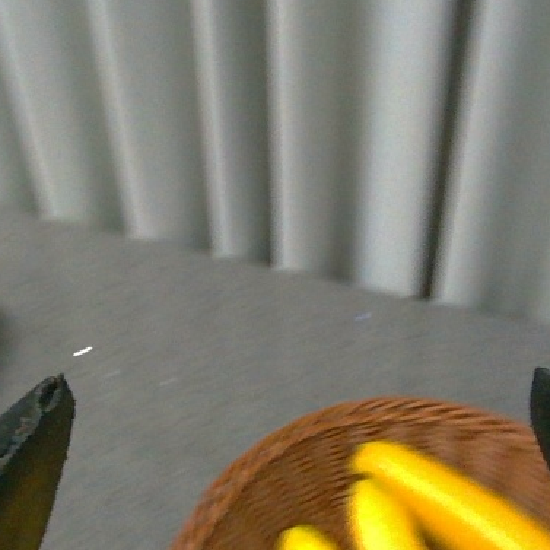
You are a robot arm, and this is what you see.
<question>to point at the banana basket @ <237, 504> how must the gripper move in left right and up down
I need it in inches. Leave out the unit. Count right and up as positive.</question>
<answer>0, -9</answer>
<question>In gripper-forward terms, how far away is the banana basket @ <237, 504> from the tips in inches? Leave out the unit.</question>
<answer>6</answer>
